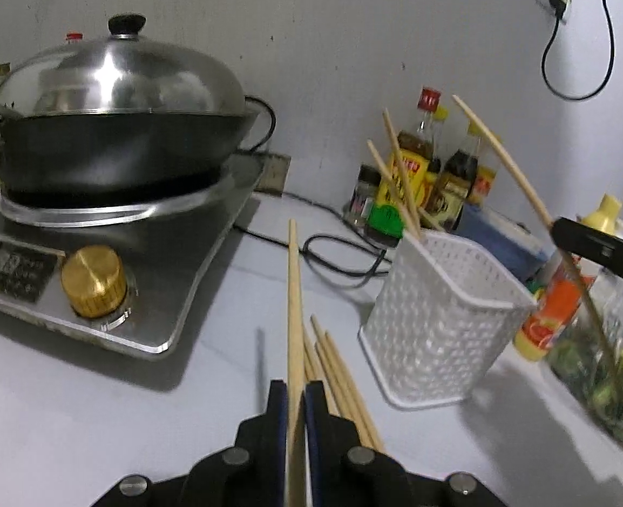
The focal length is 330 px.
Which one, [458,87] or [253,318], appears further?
[458,87]

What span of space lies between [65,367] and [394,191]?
295 millimetres

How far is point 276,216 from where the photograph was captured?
20.73 inches

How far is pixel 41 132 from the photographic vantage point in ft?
0.524

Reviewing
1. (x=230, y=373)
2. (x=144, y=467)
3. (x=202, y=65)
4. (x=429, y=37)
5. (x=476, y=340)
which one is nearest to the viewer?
(x=144, y=467)

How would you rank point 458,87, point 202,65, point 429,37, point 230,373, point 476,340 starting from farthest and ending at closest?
point 458,87
point 429,37
point 202,65
point 230,373
point 476,340

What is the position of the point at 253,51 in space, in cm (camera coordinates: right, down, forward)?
(-9.2, -35.7, 49.4)

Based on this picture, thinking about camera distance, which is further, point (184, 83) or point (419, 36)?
point (419, 36)

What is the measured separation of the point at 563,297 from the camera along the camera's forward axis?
314mm

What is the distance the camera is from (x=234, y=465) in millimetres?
67

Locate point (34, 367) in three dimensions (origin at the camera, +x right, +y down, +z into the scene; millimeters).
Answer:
(-215, 79, 178)

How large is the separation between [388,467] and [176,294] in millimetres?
161

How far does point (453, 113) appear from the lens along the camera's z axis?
0.545 m

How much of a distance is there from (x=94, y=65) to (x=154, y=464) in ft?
0.982

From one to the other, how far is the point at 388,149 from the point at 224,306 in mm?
432

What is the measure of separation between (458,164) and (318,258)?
31.9 centimetres

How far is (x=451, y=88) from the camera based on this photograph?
0.522 m

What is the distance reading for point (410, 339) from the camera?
0.783ft

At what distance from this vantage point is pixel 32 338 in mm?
200

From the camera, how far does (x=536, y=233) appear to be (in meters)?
0.645

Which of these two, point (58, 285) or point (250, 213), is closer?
point (58, 285)

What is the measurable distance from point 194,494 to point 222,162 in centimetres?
32.1

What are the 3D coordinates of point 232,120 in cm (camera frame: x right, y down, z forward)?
(-6.6, -11.6, 26.5)
